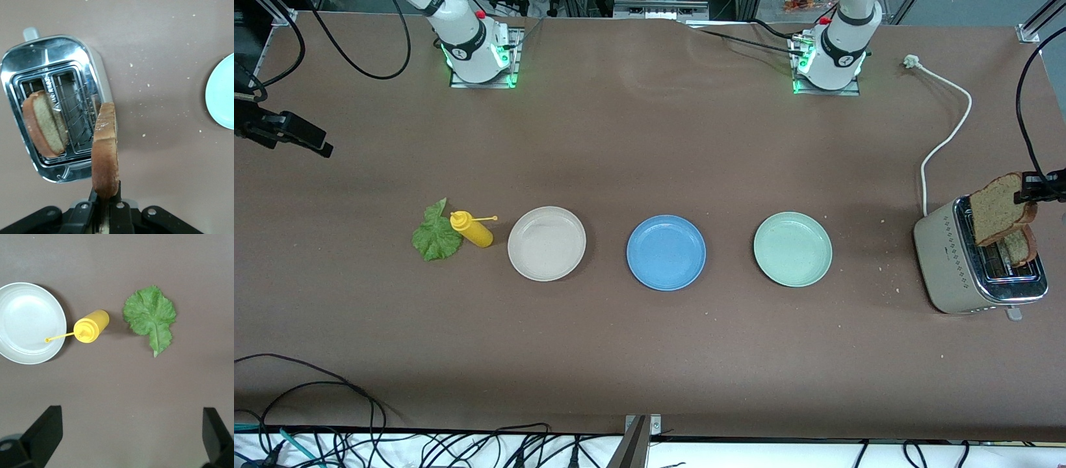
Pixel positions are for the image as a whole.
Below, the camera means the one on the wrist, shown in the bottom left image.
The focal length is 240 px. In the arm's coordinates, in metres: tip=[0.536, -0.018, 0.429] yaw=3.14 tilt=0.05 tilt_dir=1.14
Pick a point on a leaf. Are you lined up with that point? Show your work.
Leaf: pixel (150, 315)
Where the gripper would land: (147, 323)
Error right in the image ≈ 0.007 m
Error up in the image ≈ 0.019 m
Image right, in the arm's axes = (cos(yaw), sin(yaw)) = (cos(3.14), sin(3.14)) = (-1.000, 0.002)
Image up, in the arm's axes = (-sin(yaw), cos(yaw)) = (-0.002, -1.000)
Move = error right × image right + error up × image up = 0.007 × (-1.000, 0.002) + 0.019 × (-0.002, -1.000) = (-0.007, -0.019) m
Goal = tip + move = (0.536, -0.018) + (-0.007, -0.019) = (0.529, -0.037) m
Length of the move = √((-0.007)² + (-0.019)²) = 0.02025 m
Lined up (within 0.02 m)? 0.02025 ≥ 0.02, so no
